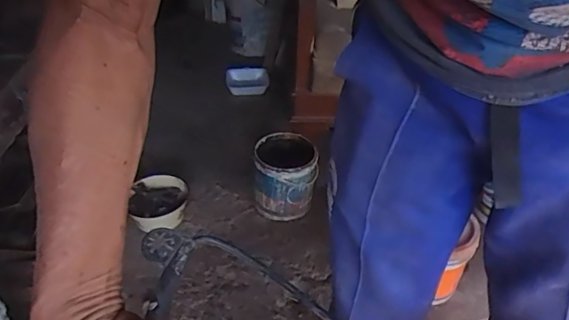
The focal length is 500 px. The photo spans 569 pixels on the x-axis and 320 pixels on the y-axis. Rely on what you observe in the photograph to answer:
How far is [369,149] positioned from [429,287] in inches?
7.97

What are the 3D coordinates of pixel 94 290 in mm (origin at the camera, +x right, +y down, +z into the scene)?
(-129, 89, 339)

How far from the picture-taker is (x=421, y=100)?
49.4 centimetres

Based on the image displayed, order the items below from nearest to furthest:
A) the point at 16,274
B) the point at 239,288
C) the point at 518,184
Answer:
the point at 518,184
the point at 16,274
the point at 239,288

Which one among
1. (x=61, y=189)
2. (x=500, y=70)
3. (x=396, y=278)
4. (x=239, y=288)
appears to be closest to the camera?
(x=61, y=189)

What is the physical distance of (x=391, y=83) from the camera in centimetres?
49.7

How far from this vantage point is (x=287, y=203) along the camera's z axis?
139.4cm

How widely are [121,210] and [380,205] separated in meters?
0.276

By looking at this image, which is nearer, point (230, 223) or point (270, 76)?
point (230, 223)

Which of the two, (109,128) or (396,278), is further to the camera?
(396,278)

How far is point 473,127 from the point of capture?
44.3cm

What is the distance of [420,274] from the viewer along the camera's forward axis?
57.0cm

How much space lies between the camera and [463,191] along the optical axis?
0.537 m

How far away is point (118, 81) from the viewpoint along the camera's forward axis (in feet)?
1.184

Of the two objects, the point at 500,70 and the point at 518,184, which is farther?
the point at 518,184

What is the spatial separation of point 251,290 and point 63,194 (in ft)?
3.146

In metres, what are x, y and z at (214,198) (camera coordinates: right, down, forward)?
(-0.209, 0.114, 1.491)

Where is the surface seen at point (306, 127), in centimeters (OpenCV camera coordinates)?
(6.9, -10.1, 155.8)

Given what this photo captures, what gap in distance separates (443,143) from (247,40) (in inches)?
76.17

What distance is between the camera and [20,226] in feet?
3.590

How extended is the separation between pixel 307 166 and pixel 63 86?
105.1cm

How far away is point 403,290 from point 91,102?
403 mm

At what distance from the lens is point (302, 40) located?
1.361 meters
